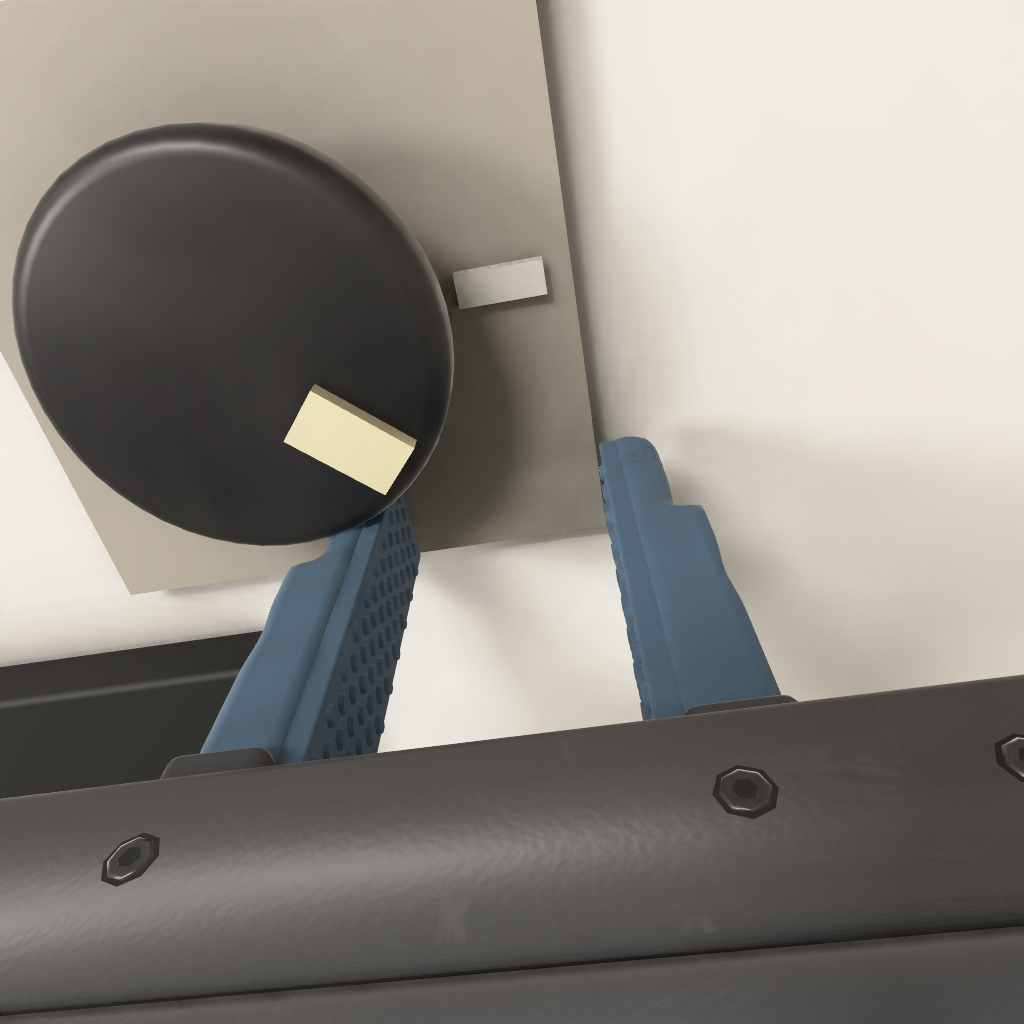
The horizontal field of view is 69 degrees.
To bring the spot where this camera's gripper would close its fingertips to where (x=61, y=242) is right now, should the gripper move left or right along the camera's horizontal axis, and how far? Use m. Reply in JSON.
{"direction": "left", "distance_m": 0.063}

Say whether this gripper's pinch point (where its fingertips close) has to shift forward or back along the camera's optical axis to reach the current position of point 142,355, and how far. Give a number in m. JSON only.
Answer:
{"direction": "back", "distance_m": 0.038}

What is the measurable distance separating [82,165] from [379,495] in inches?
2.46

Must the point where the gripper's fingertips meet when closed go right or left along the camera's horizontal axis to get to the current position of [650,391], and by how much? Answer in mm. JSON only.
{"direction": "right", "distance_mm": 30}

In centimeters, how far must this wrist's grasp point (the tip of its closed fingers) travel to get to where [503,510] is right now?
0.8

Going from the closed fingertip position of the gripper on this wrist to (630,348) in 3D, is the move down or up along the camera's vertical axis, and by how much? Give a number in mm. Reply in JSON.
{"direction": "up", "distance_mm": 31}

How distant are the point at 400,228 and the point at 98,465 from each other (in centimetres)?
6.4

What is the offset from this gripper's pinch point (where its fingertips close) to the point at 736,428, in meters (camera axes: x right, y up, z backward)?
(0.049, 0.015, -0.006)

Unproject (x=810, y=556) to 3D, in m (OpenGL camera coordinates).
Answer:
(0.070, -0.010, -0.175)

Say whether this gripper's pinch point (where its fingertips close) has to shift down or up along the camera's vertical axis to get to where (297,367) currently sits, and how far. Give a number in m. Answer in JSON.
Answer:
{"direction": "up", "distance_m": 0.020}

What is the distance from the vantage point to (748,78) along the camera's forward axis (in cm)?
12.6

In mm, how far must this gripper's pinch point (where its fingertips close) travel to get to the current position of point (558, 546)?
27

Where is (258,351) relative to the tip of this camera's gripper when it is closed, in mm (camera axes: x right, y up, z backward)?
(-38, 22, 39)

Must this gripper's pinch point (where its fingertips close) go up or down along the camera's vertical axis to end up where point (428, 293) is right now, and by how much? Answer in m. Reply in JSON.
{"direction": "up", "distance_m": 0.030}

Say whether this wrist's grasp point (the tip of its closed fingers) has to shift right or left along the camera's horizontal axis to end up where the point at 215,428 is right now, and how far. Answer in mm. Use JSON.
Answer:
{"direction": "left", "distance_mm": 47}

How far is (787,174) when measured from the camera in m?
0.134

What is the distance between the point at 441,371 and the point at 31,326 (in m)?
0.062

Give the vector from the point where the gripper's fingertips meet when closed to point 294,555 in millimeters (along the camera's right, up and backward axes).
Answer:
(-47, -12, -13)

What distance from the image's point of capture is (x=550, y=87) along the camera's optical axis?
0.127 meters

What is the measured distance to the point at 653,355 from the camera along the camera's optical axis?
0.495 ft
